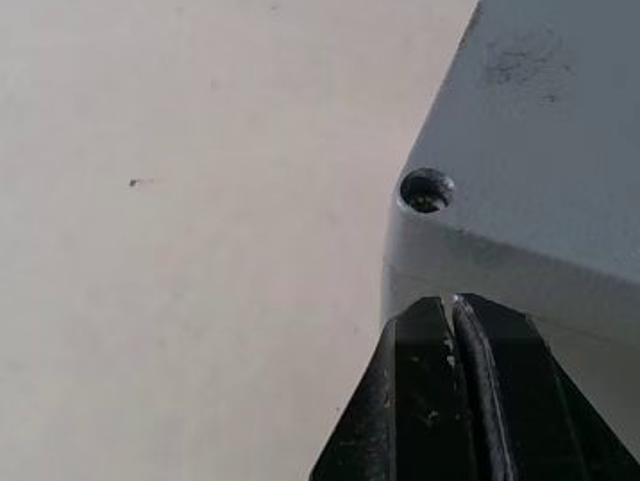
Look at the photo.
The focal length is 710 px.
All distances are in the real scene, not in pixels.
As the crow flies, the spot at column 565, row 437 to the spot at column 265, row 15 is 17.6 centimeters.
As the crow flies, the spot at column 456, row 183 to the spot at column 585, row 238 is 2.0 centimeters.
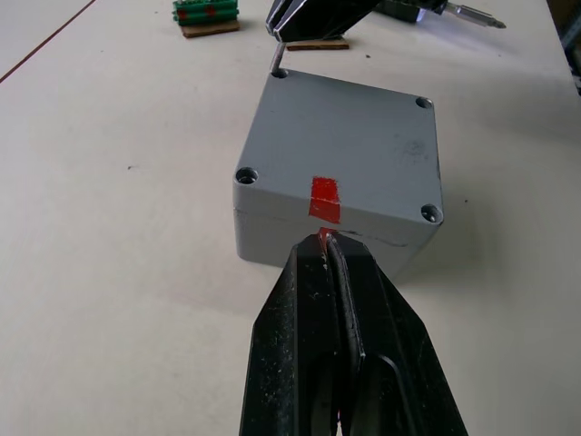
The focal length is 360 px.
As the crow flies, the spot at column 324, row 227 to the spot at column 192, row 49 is 19.4 centimeters.
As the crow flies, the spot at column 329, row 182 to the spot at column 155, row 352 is 9.8 centimeters.
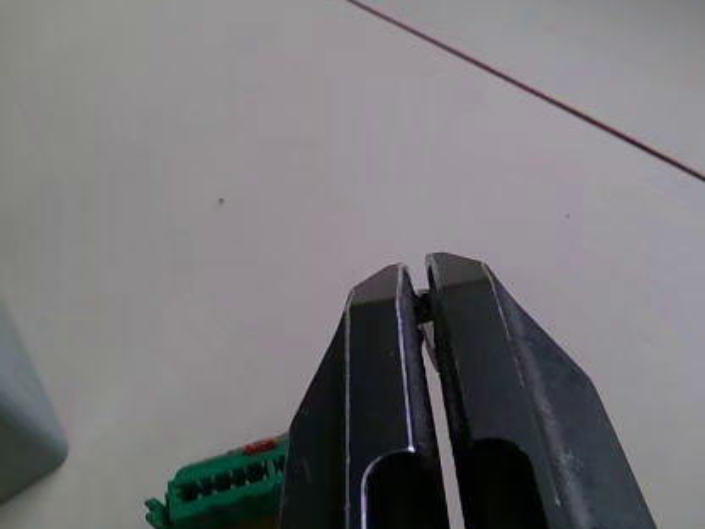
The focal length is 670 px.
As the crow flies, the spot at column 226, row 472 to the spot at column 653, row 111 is 16.7 centimeters.
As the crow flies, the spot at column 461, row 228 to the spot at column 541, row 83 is 7.2 centimeters.
